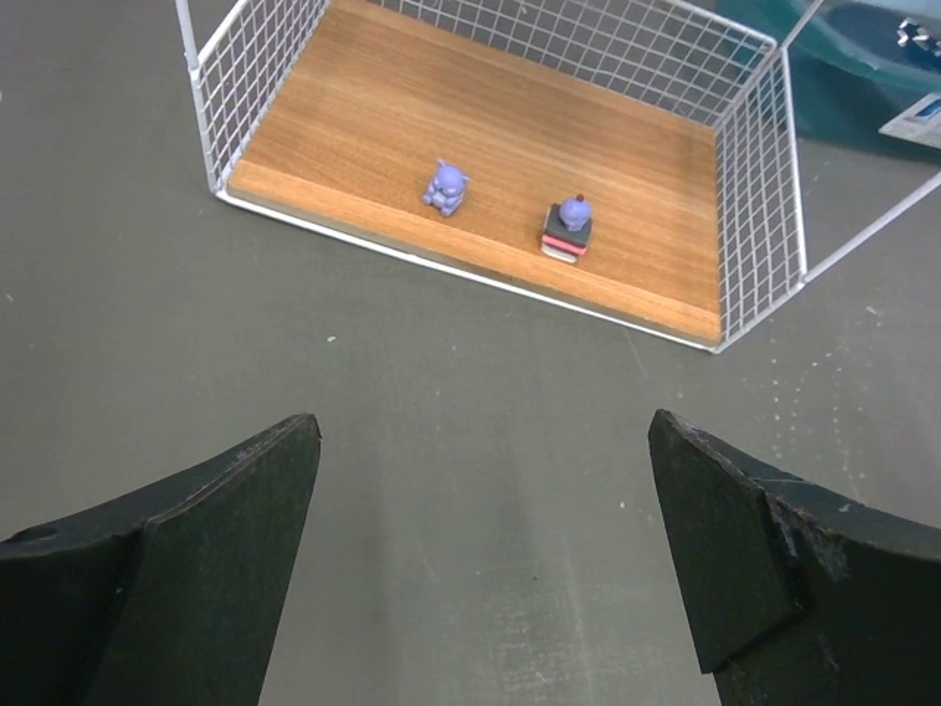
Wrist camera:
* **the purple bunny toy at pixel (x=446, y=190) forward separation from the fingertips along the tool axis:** 0.187 meters.
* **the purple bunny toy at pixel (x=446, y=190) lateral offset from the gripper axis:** Left: 0.020 meters.
